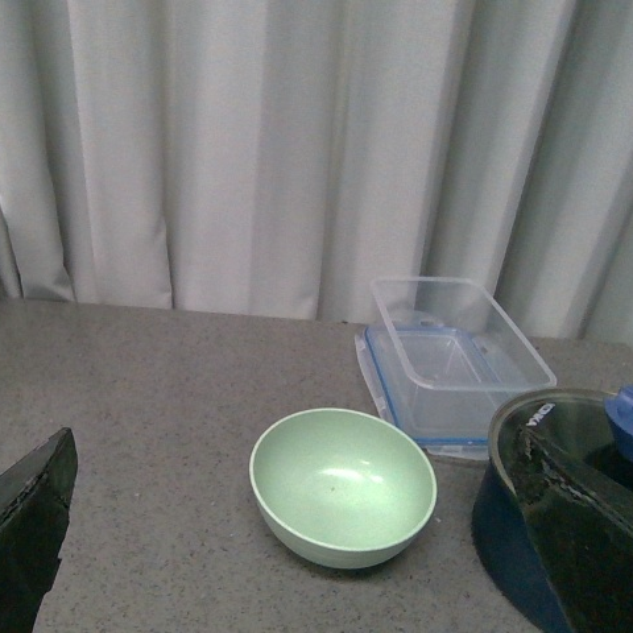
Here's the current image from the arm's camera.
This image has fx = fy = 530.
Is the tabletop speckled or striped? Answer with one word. Speckled
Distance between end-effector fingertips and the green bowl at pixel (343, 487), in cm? Around 35.9 centimeters
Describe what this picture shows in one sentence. A pale green bowl sits on a speckled grey-brown surface beside a clear plastic container with a blue-edged lid under it and a dark blue pot with a glass lid, with a light grey curtain behind and dark gripper fingers at the edges.
